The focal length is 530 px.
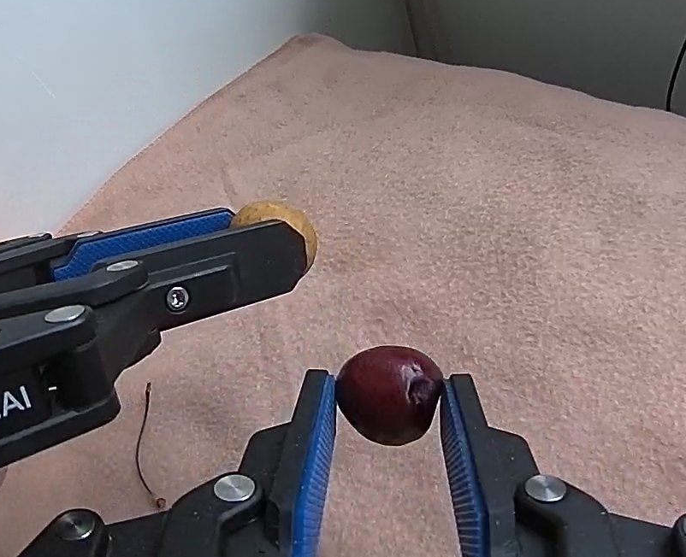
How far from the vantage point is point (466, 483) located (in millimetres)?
84

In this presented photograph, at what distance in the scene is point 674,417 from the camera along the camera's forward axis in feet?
0.472

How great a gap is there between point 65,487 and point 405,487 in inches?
5.73

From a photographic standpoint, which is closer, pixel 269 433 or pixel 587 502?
pixel 587 502

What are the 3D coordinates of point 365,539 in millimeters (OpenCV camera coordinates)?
(6, 84, 154)

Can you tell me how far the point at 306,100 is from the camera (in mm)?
321

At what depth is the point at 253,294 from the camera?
125 millimetres

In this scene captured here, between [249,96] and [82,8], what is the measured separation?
131 millimetres

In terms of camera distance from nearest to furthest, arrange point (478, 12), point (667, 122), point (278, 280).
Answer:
1. point (278, 280)
2. point (667, 122)
3. point (478, 12)

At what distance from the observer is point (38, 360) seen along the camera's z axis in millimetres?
67

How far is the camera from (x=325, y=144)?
0.287 m

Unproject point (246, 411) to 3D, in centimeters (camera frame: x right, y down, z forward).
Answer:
(-3.7, 5.1, 19.6)

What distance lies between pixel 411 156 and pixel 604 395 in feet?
0.499

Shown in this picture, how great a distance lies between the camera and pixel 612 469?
0.468ft

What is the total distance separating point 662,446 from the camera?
14.0 cm

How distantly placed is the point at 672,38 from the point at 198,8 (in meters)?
0.336

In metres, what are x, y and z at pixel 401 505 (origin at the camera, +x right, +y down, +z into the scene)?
(0.018, 0.073, 0.158)

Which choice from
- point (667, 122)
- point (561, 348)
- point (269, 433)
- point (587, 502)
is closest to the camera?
point (587, 502)

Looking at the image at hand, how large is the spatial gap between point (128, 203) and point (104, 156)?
0.125 ft

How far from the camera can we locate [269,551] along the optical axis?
0.071 m

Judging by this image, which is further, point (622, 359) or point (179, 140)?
point (179, 140)

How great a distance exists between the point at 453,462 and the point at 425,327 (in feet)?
0.344

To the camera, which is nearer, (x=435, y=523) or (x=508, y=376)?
(x=435, y=523)
